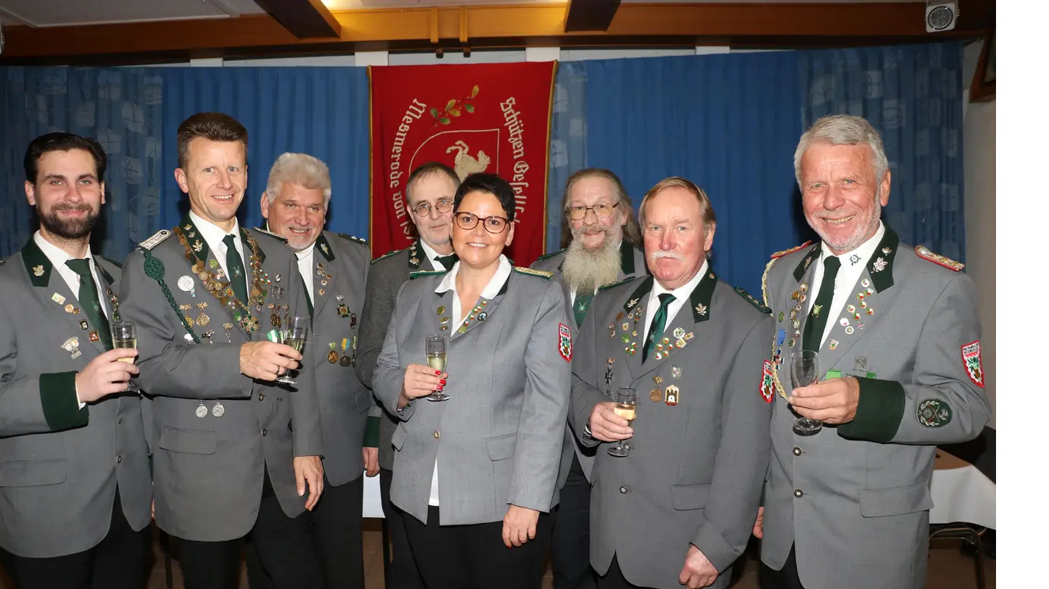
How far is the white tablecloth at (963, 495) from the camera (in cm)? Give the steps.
Edges: (941, 450), (941, 523)
Physical span ≈ 29.1 cm
Span in pixels = 523 − 450 = 73 px
Focal length ≈ 790 px
Distance = focal length × physical span / span in pixels = 790 × 29.1 / 73 = 314.9 cm
